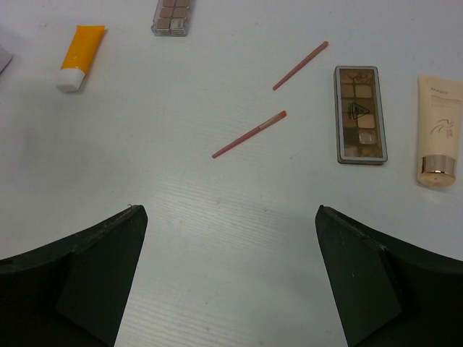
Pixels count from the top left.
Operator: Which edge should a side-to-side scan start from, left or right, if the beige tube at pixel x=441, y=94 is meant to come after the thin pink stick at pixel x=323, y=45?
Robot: left
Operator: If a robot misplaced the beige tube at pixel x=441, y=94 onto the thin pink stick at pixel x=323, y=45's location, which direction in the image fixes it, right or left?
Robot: right
